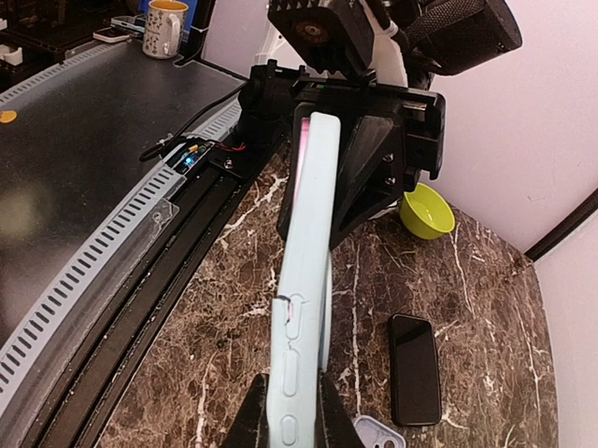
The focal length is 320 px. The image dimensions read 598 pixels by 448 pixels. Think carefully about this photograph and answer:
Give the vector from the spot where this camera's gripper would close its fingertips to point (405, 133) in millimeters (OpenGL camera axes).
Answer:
(67, 104, -80)

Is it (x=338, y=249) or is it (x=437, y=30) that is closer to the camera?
(x=437, y=30)

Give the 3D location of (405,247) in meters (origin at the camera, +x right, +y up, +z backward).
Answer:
(0.189, -0.039, -0.503)

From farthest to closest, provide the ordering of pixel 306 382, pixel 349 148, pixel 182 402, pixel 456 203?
1. pixel 456 203
2. pixel 182 402
3. pixel 349 148
4. pixel 306 382

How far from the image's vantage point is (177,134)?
0.459 meters

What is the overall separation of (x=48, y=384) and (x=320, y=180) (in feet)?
0.991

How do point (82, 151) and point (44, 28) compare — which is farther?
point (44, 28)

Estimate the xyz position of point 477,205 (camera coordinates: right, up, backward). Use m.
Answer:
(0.463, 0.046, -0.697)

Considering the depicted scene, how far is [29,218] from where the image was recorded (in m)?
0.293

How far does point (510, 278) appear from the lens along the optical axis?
1.905ft

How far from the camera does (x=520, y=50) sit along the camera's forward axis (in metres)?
0.444

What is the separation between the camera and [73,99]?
436 mm

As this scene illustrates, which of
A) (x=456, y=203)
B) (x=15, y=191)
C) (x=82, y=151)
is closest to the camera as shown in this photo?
(x=15, y=191)

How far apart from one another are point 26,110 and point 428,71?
0.570 meters

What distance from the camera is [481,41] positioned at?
15.5 centimetres

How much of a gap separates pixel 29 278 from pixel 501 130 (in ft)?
2.725

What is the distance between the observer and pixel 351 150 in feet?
0.534

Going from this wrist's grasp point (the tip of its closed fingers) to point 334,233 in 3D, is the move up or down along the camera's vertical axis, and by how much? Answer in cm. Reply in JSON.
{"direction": "up", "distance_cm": 4.7}

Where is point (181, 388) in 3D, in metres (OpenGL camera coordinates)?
(-0.102, -0.155, -0.263)

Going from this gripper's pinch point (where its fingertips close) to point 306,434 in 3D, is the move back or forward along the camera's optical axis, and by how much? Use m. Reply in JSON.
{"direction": "back", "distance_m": 0.031}

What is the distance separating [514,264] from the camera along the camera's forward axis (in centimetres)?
62.5

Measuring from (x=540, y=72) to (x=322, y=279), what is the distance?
2.272 feet

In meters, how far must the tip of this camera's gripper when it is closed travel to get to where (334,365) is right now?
0.269

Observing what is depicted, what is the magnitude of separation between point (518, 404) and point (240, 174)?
1.937ft

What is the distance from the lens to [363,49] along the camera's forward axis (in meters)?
0.127

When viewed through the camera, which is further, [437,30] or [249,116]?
[249,116]

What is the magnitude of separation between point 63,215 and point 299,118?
0.312 meters
